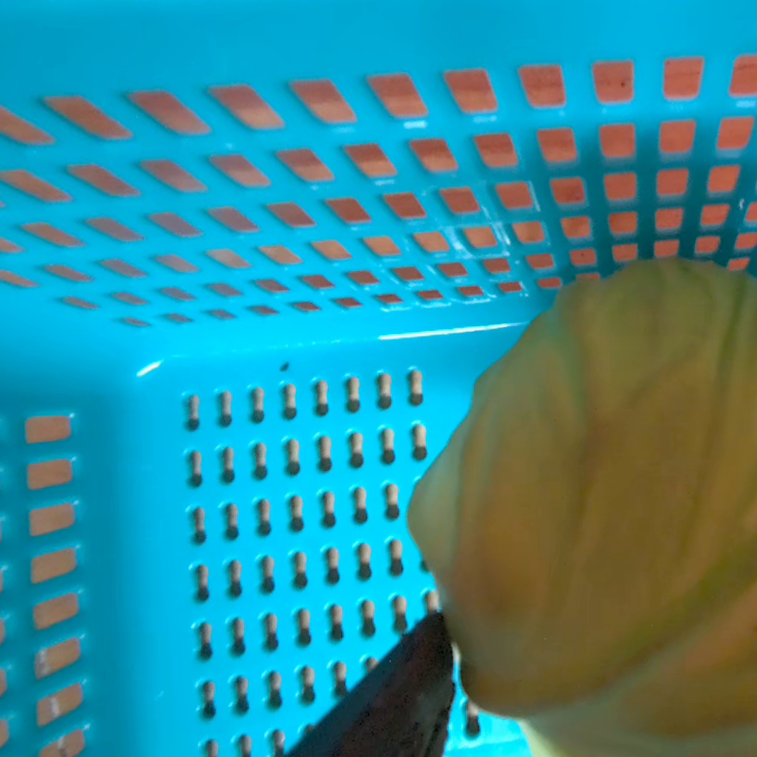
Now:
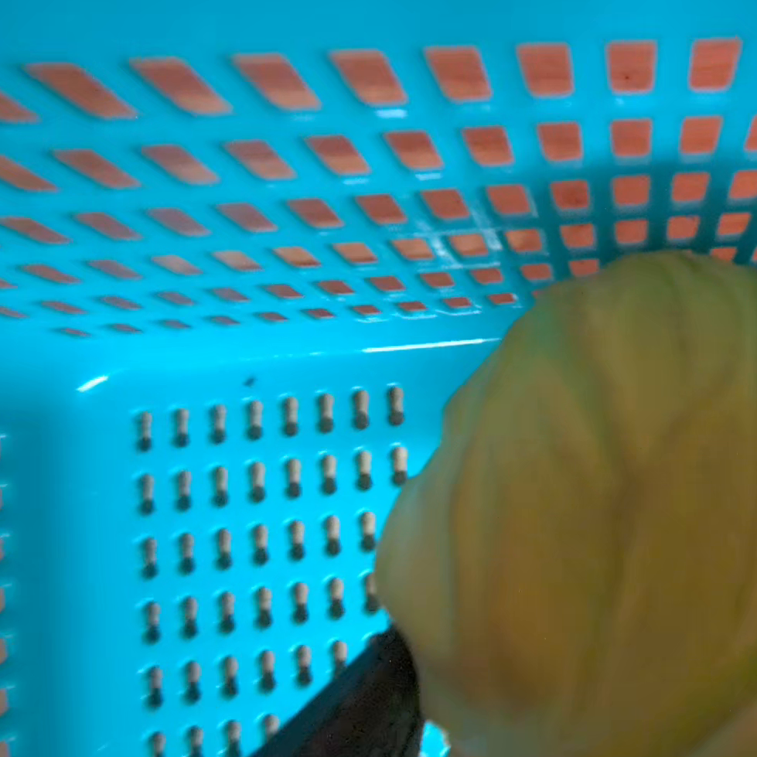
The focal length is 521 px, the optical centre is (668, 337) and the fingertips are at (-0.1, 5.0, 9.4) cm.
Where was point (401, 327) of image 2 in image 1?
[420, 315]
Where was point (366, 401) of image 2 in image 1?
[389, 384]
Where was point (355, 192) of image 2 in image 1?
[383, 192]
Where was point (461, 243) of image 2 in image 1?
[474, 235]
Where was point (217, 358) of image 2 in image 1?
[257, 344]
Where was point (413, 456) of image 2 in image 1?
[431, 433]
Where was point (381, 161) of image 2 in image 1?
[405, 164]
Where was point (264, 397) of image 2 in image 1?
[298, 380]
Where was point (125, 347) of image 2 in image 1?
[176, 335]
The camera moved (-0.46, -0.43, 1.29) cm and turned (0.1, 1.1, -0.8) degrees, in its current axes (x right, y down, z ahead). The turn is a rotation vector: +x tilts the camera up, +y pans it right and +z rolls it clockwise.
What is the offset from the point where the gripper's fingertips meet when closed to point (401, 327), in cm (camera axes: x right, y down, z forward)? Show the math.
Match in image 1: (420, 315)
Lens distortion: small
Without the rotation = (420, 315) rotated by (-0.1, -1.1, 0.8) degrees = (408, 312)
Shift in y = 312 − 327 = -15 px
Pixels from centre = 312 − 337 = -25 px
Depth = (focal length × move down − pixels from centre × move ahead) ÷ shift = (521 × (-0.43) − (-25) × 1.29) ÷ (-15) = (-224.03 − (-32.25)) ÷ (-15) = -191.78 ÷ (-15) = 12.8 cm
Right of the camera = (x − centre x) × depth ÷ focal length = (401 − 668) × 12.8 ÷ 521 = -6.6 cm
Down from the camera = (y − centre y) × depth ÷ focal length = (327 − 337) × 12.8 ÷ 521 = -0.2 cm
Offset = (right, down, depth) − fingertips = (-6.6, -0.2, 12.8) − (-0.1, 5.0, 9.4) = (-6.5, -5.2, 3.4) cm
If I closed now, would that point be between the fingertips? no
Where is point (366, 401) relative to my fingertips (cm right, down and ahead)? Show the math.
Match in image 1: (389, 384)
Lens distortion: small
Without the rotation = (389, 384) rotated by (-0.1, -1.1, 0.8) degrees = (375, 381)
Shift in y = 381 − 401 = -20 px
Pixels from centre = 381 − 337 = 44 px
Depth = (focal length × move down − pixels from centre × move ahead) ÷ shift = (521 × (-0.43) − 44 × 1.29) ÷ (-20) = (-224.03 − 56.76) ÷ (-20) = -280.79 ÷ (-20) = 14.0 cm
Right of the camera = (x − centre x) × depth ÷ focal length = (366 − 668) × 14.0 ÷ 521 = -8.1 cm
Down from the camera = (y − centre y) × depth ÷ focal length = (401 − 337) × 14.0 ÷ 521 = 1.7 cm
Offset = (right, down, depth) − fingertips = (-8.1, 1.7, 14.0) − (-0.1, 5.0, 9.4) = (-8.0, -3.3, 4.6) cm
If I closed now, would that point be between the fingertips? no
